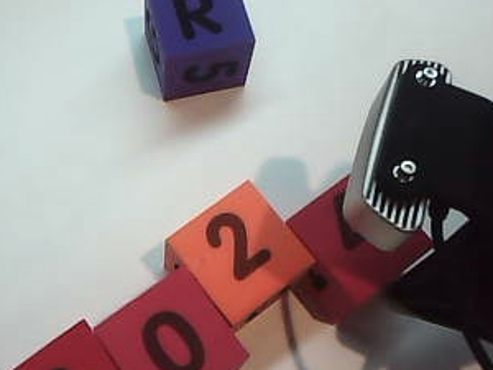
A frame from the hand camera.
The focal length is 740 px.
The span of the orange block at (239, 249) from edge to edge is 5.0 cm.
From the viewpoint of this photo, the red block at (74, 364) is 32.8 cm away.
